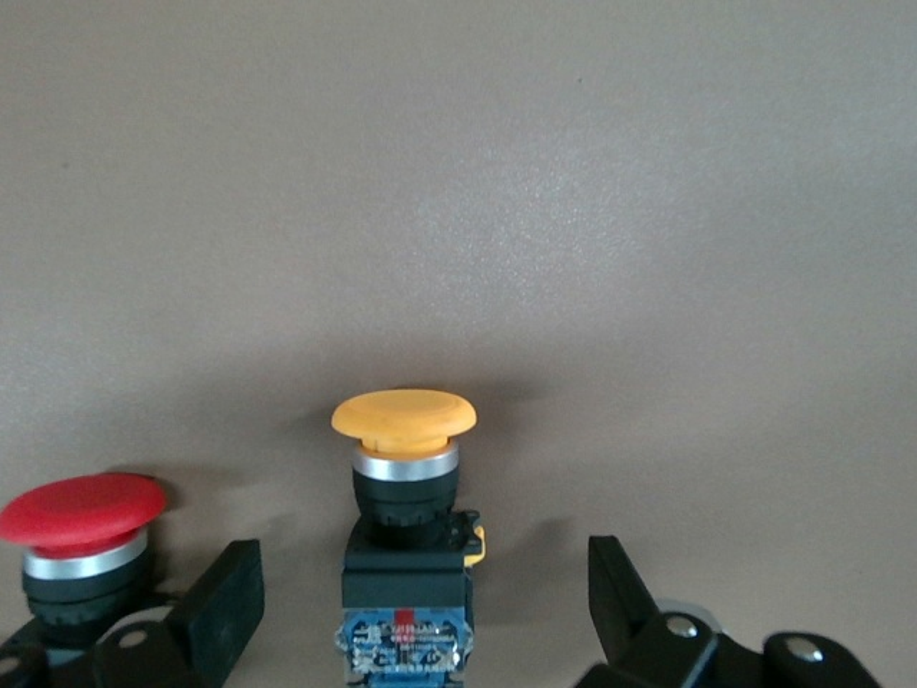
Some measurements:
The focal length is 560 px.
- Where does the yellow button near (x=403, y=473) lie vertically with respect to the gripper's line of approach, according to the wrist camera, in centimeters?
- 2.7 cm up
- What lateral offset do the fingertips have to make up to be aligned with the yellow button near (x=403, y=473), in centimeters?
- 0.5 cm to the left
